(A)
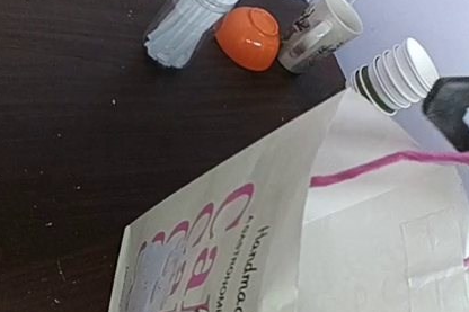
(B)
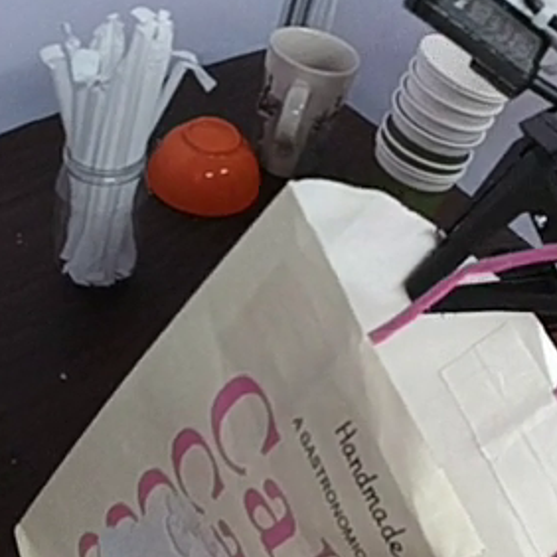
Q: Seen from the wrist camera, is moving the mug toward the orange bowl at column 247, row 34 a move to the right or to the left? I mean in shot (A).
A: left
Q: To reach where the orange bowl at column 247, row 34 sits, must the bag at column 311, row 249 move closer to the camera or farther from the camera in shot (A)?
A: farther
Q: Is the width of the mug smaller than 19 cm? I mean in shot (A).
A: yes
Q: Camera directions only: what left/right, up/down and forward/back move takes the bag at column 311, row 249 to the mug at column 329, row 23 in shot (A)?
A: right 8.1 cm; up 25.6 cm; forward 34.5 cm
